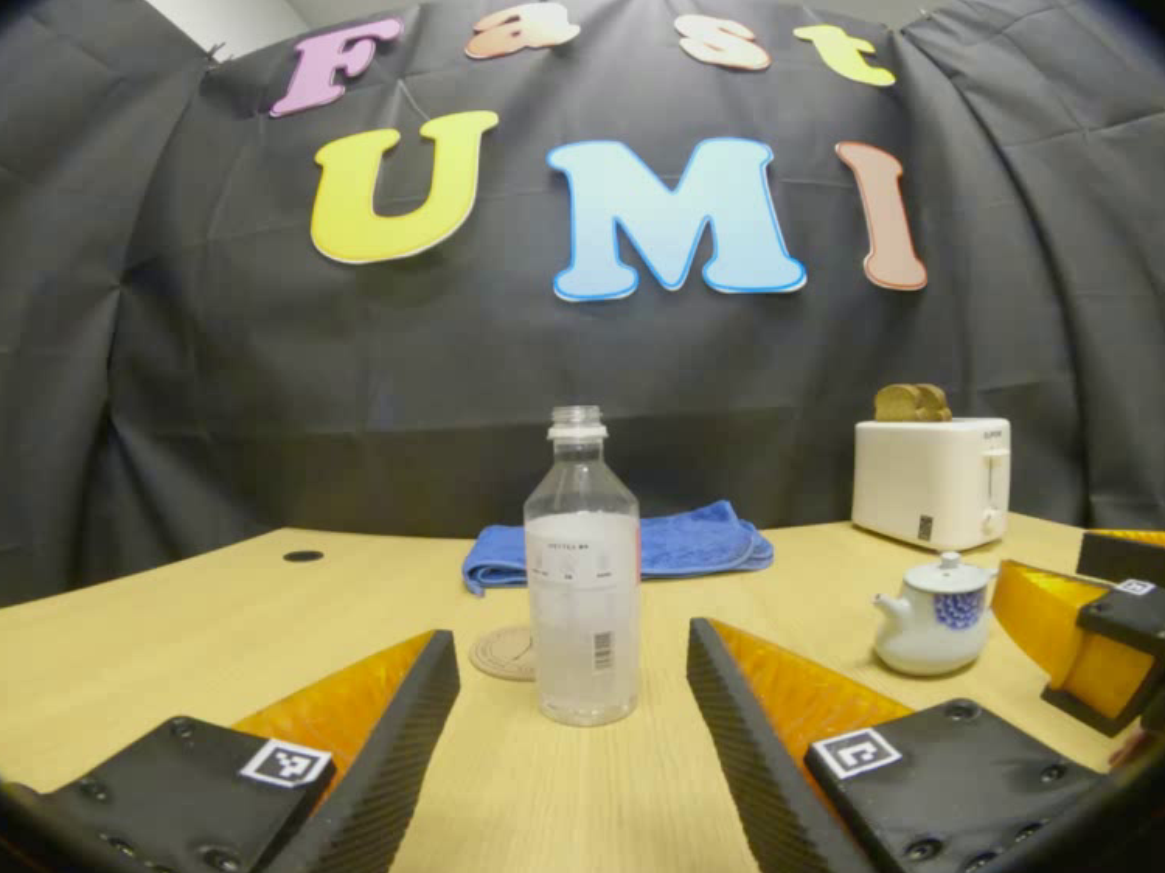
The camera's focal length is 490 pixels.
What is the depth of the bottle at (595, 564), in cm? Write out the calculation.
Real size ~ 5.9 cm
Opposite edges: (528, 568), (639, 562)
Size in pixels = sqrt((639 - 528)**2 + (568 - 562)**2) = 111 px
Distance from the camera = focal length * real size / size in pixels = 490 * 5.9 / 111 = 26.0 cm
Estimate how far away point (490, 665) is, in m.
0.33
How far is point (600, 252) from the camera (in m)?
0.68
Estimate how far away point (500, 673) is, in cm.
31.4
